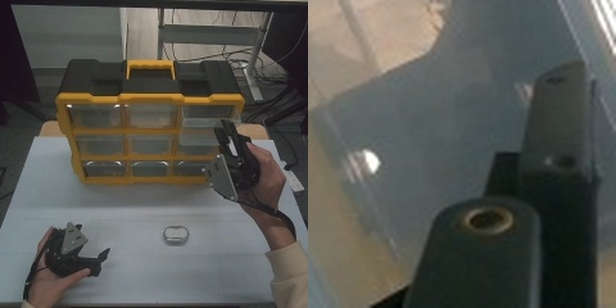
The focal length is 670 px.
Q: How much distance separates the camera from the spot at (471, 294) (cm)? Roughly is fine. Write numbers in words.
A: Six centimetres
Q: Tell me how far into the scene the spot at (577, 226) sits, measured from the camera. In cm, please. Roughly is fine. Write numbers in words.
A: Eight centimetres
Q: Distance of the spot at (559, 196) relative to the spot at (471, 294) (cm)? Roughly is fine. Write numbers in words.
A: Two centimetres
